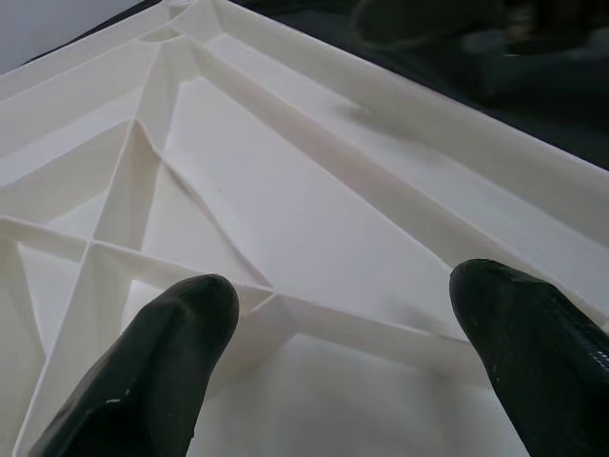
[request] What's the extra depth of the spot at pixel [308, 70] beyond the spot at pixel [540, 377]? A rough figure will do. Reply in plain English.
[reply] Estimated 0.16 metres.
[request] How much distance separates the camera from the spot at pixel [257, 54]? A rough figure will do. Reply in plain English.
[reply] I'd estimate 0.26 metres.
[request] Is the spot at pixel [531, 335] more distant from the camera than 0.04 metres?
[reply] Yep.
[request] Am I right that the spot at pixel [343, 90] is closer to the camera than the spot at pixel [496, 203], or not?
[reply] Nope.
